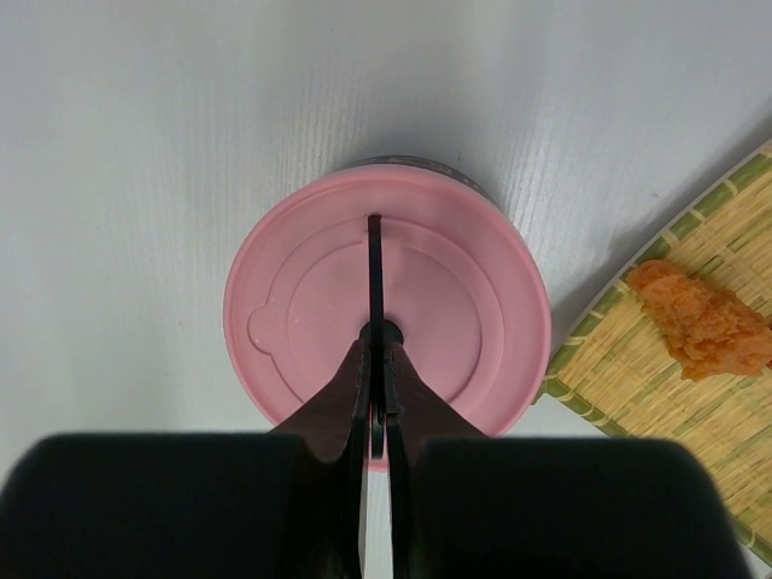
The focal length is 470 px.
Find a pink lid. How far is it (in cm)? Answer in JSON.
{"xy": [465, 296], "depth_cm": 16.4}
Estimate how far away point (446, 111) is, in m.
0.21
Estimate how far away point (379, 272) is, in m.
0.14
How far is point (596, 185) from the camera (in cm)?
21.4
